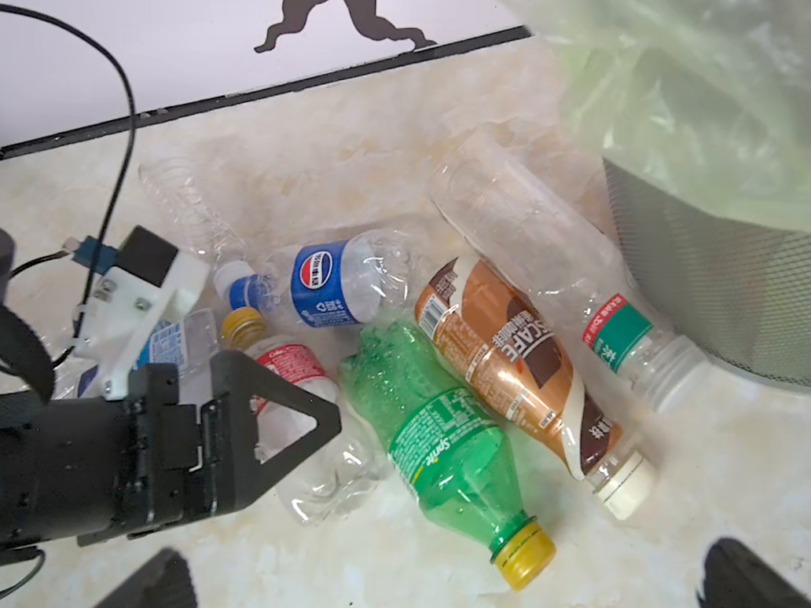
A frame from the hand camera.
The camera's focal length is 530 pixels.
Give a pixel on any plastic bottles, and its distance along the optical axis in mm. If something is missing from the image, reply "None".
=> (448, 444), 283 mm
